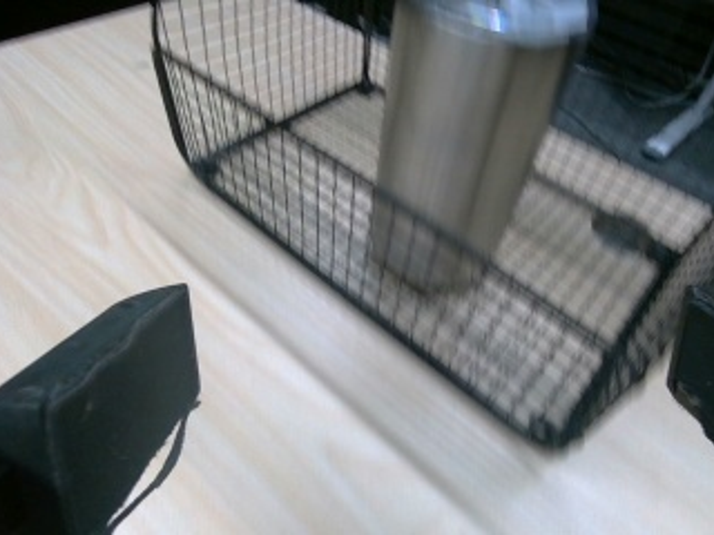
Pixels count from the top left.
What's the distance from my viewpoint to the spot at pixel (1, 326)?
About 28.8 cm.
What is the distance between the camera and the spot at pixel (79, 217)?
About 34.5 cm.
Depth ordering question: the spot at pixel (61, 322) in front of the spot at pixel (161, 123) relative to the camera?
Yes.
